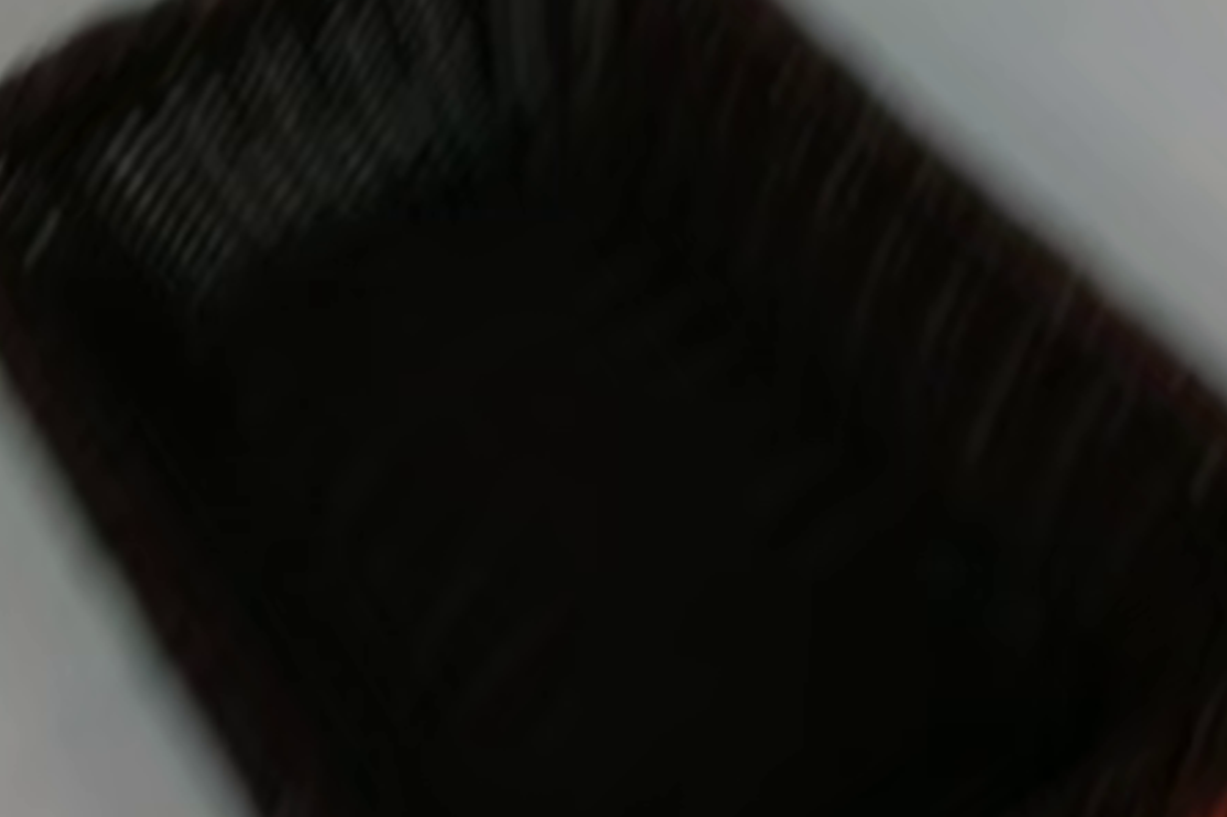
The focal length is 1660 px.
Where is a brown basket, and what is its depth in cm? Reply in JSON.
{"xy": [603, 493], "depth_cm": 43.3}
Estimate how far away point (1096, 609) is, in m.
0.39
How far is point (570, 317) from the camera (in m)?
0.47
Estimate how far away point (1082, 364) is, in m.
0.36
